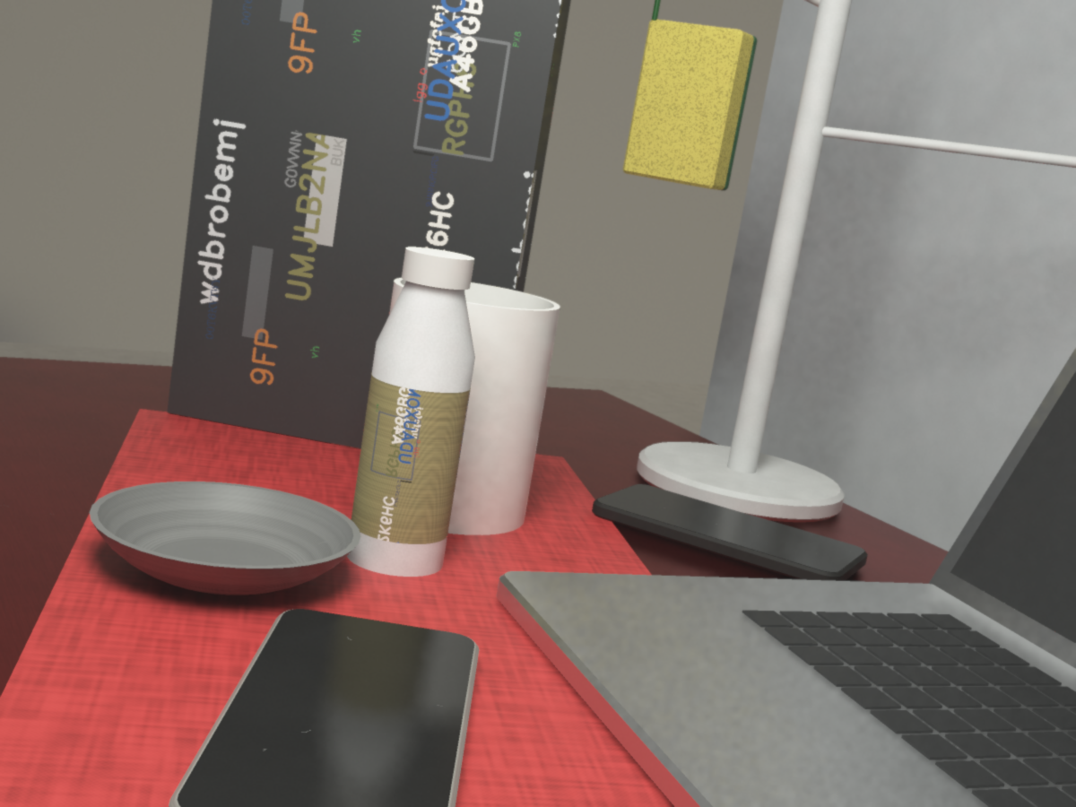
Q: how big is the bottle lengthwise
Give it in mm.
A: about 143 mm
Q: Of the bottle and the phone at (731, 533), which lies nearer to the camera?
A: the bottle
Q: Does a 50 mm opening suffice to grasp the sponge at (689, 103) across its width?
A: no
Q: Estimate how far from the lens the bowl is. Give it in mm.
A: about 571 mm
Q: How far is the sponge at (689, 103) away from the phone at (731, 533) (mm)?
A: about 291 mm
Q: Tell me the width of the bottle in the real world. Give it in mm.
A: about 43 mm
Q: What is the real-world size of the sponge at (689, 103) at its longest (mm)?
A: about 98 mm
